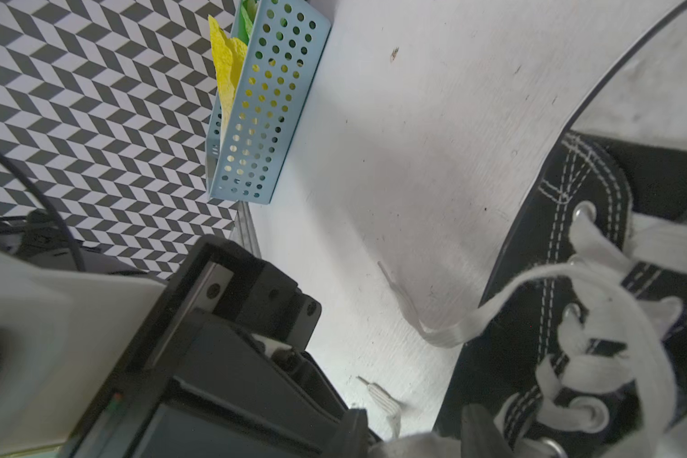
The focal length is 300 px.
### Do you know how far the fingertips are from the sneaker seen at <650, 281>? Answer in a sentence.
The sneaker seen at <650, 281> is located 82 mm from the end effector's fingertips.

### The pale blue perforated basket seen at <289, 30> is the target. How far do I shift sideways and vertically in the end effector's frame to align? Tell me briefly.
Shift 119 mm to the left and 133 mm up.

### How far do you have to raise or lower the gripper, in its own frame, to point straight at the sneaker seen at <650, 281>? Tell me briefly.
It's 38 mm up in the gripper's frame.

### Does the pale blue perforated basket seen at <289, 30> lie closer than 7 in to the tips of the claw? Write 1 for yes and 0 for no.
0

